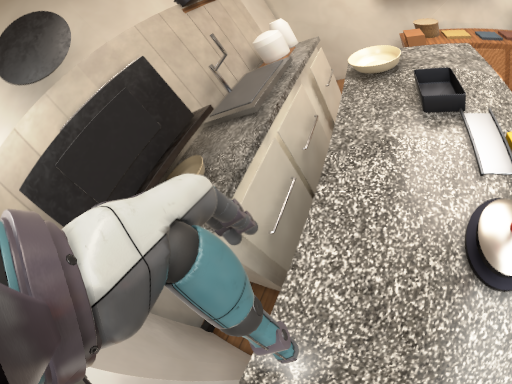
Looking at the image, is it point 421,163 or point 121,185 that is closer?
point 421,163

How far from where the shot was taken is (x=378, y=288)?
31.9 centimetres

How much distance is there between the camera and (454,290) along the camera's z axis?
0.23m

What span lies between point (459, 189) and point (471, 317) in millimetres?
255

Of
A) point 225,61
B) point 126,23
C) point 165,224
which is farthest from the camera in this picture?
point 225,61

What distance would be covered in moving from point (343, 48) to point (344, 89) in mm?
2210

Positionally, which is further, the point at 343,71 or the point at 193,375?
the point at 343,71

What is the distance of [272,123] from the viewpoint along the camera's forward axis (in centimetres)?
99.0

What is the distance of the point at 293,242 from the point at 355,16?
260.5cm

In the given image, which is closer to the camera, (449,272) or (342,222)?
(449,272)

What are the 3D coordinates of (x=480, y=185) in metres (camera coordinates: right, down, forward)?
(0.466, -0.013, 0.287)

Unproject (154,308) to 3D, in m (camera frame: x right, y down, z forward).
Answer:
(-0.665, 0.764, 1.199)

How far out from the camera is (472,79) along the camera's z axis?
0.41 metres

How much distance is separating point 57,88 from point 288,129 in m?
1.19

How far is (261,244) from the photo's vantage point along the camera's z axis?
92.1cm

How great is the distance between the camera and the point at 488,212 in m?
0.23

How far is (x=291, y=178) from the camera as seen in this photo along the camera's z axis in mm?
1056

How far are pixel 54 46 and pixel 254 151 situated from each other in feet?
3.57

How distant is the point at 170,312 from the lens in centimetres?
128.9

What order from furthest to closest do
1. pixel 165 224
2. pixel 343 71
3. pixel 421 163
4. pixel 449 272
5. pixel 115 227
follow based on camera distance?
pixel 343 71 > pixel 421 163 > pixel 449 272 > pixel 165 224 > pixel 115 227

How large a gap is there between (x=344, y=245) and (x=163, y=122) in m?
0.78

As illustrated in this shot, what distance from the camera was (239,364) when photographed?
2.927ft

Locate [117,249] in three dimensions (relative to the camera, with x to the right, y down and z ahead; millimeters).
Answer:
(-47, 20, 63)
